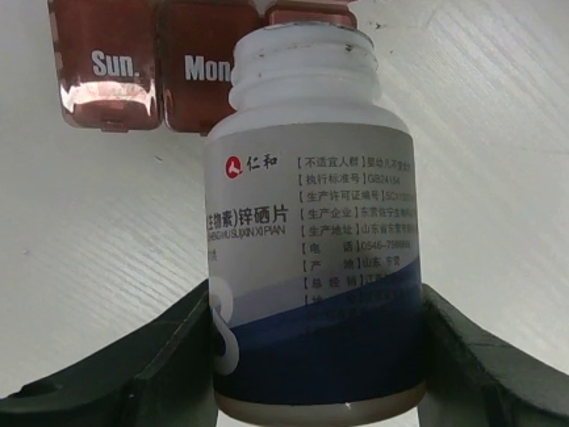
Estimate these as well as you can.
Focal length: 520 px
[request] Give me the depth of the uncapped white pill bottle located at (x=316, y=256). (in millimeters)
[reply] 99
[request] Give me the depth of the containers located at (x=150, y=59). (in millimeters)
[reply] 150
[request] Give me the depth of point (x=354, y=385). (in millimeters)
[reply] 97
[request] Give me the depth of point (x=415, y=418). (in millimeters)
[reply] 230
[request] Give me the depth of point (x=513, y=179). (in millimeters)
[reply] 193
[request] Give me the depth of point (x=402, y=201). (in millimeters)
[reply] 108
